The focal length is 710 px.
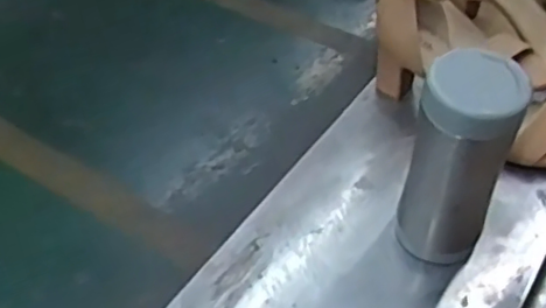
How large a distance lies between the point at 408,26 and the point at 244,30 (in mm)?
264

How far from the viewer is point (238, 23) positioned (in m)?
0.85

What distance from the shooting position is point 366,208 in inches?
24.05

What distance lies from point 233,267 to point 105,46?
358mm

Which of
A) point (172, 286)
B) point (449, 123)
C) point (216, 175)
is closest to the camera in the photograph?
point (449, 123)

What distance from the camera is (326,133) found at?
0.68 metres

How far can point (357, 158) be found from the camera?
0.65m

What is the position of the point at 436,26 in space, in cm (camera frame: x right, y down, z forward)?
(15.7, -12.2, 67.1)

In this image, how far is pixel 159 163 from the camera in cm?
70.6

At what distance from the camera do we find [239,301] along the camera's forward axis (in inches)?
21.64

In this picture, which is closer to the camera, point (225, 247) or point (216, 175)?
point (225, 247)

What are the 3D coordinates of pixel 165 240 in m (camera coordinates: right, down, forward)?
(-0.094, 0.076, 0.625)

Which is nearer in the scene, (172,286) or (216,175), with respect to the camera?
(172,286)

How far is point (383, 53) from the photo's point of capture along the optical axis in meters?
0.67

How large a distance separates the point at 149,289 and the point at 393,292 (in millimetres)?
199

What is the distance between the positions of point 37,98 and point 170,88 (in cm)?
13.9

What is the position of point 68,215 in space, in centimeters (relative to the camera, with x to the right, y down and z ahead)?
(-18.6, 5.6, 65.2)

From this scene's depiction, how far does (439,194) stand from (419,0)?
18.2 centimetres

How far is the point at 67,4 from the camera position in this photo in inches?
34.04

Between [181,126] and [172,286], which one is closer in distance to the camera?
[172,286]

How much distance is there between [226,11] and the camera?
867 millimetres

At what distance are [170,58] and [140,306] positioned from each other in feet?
1.06

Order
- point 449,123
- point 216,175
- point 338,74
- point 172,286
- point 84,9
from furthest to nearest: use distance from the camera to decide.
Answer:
point 84,9 > point 338,74 > point 216,175 > point 172,286 > point 449,123
